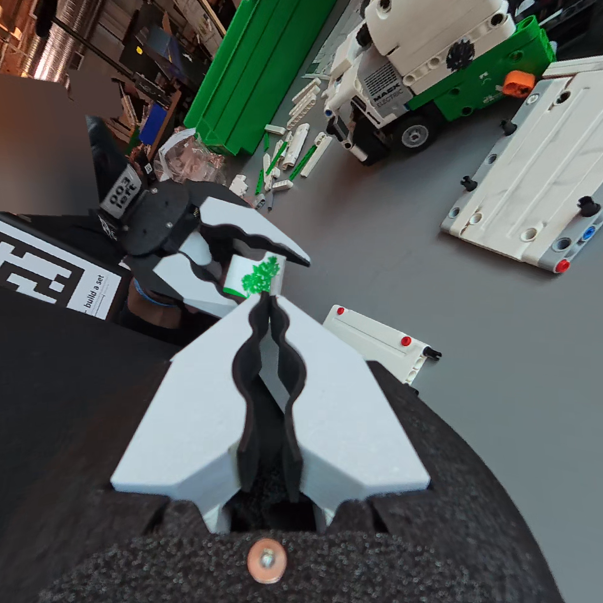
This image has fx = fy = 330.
(1) How far is pixel x=582, y=392 from where the picture was taken?
Solution: Approx. 0.141 metres.
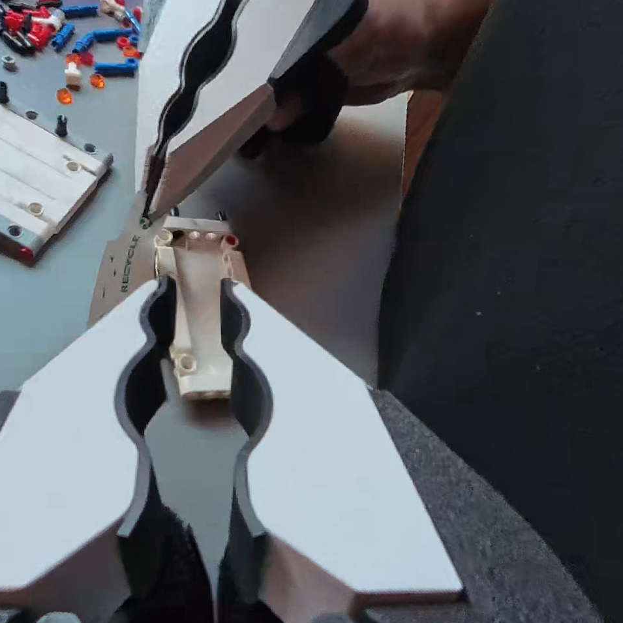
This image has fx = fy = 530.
(2) How far is pixel x=463, y=217 from where the picture was taken?
Solution: Approx. 0.214 metres.
